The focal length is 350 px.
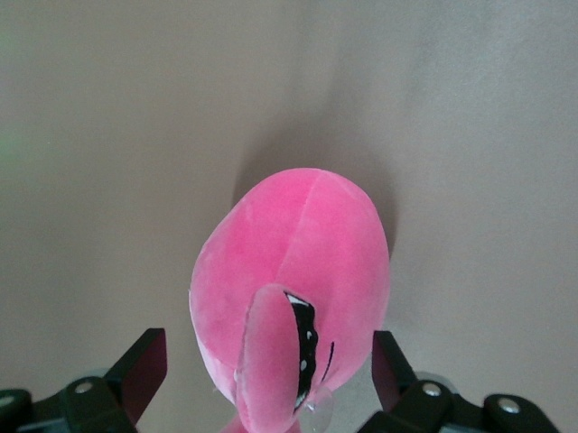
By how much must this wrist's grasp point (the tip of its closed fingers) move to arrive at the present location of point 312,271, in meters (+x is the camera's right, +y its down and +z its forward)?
(0.022, -0.034, 0.026)

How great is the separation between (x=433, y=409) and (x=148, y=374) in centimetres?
10.1

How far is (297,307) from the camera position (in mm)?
165

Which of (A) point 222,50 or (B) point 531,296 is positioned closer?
(B) point 531,296

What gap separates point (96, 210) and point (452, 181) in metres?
0.359

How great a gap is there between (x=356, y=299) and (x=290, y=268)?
4.7 cm

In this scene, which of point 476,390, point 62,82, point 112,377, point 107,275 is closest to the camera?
point 112,377

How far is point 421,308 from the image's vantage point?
294mm

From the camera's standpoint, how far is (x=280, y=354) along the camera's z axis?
0.473ft

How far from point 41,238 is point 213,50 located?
0.316 meters

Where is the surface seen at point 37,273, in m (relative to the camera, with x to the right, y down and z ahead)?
(-0.322, 0.068, 0.440)

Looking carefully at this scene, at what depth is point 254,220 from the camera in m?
0.220

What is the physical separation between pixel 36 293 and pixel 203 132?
331 mm

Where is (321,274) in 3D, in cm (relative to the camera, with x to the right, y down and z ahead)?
(1.7, 3.0, 19.2)

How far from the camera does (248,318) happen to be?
14.8 cm

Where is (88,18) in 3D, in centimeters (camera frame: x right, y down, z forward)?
(-19.6, -19.4, 33.4)

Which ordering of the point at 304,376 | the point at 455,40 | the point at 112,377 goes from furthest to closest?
the point at 455,40, the point at 304,376, the point at 112,377

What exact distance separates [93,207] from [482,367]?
1.358ft

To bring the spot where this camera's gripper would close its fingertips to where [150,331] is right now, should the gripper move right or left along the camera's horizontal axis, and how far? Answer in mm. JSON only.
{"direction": "left", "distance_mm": 48}

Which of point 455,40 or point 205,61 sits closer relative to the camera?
point 455,40

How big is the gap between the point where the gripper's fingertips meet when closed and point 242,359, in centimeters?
2.6

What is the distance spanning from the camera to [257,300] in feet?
0.502

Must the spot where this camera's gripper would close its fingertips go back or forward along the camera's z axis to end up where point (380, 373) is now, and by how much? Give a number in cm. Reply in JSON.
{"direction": "back", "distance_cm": 2.8}

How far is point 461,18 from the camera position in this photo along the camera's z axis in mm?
240

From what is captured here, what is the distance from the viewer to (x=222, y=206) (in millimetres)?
333

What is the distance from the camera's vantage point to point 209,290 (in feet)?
0.706

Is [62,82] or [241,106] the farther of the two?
[62,82]
